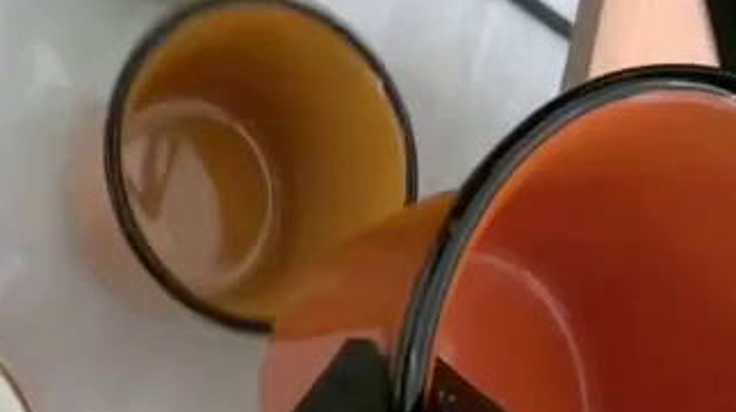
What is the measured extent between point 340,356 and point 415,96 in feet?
1.032

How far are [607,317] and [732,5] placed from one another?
3.22 inches

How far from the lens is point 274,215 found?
0.320 m

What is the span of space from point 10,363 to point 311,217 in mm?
129

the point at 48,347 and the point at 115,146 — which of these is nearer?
the point at 115,146

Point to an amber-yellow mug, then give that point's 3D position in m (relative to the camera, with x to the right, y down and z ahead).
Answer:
[256,158], at (-0.049, -0.021, 0.322)

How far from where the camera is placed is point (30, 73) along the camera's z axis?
28.7cm

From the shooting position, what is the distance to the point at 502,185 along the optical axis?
0.346ft

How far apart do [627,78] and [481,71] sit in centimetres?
32.0

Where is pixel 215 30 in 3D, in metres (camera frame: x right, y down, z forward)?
(-0.049, -0.056, 0.235)

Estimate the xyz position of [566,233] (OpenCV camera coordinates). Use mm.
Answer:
(43, 6, 167)

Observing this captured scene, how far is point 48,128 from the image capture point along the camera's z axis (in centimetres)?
28.9

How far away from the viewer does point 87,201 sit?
294mm

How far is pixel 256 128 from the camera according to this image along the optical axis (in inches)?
12.24

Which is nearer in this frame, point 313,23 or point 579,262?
point 579,262

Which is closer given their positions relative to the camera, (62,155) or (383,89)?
(383,89)

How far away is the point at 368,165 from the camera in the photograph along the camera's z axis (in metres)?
0.268

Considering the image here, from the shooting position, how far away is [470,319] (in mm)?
172
